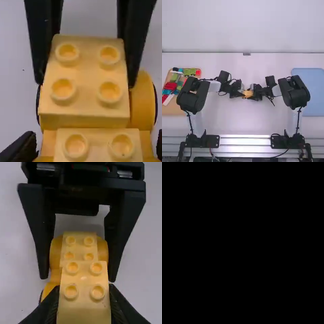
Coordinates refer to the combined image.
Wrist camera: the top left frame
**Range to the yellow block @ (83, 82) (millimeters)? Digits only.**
77

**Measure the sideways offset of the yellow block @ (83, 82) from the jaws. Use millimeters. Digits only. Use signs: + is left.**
+6

